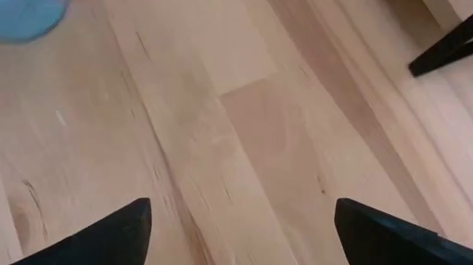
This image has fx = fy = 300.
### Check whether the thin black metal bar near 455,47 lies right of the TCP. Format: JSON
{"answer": true}

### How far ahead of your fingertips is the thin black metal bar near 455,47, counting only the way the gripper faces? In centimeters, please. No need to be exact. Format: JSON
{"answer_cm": 10}

